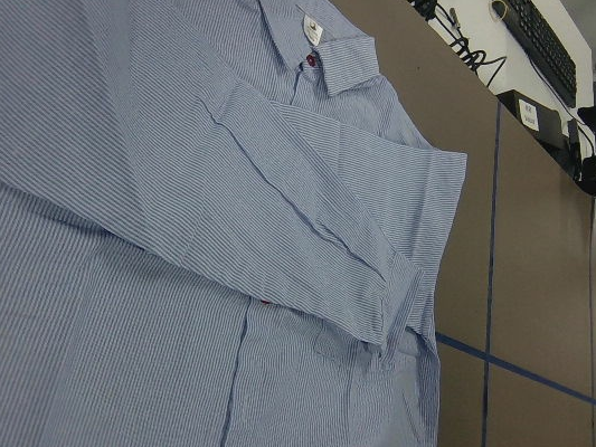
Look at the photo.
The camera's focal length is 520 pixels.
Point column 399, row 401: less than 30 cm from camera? No.
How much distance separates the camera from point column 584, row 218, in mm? 1054 mm.
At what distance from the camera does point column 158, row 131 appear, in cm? 37.1 cm.
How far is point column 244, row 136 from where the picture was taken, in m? 0.431 m.
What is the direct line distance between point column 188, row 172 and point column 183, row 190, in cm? 1.6 cm.
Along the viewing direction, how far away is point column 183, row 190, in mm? 373 mm.
